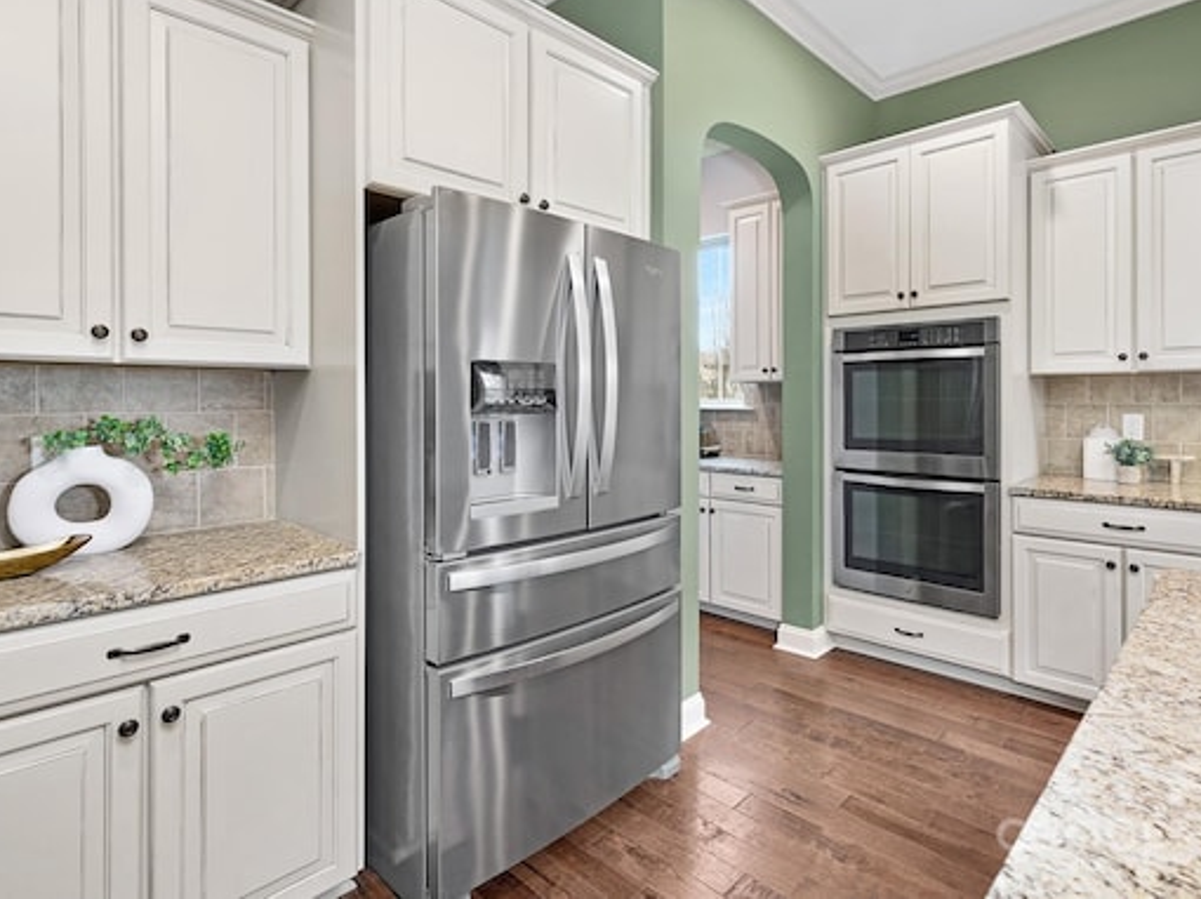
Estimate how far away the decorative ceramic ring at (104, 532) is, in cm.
170.1
